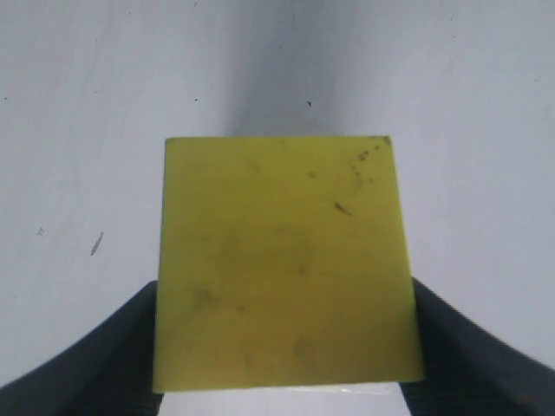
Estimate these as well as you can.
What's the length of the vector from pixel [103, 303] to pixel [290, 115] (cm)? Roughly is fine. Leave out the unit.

15

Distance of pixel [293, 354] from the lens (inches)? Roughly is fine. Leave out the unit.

3

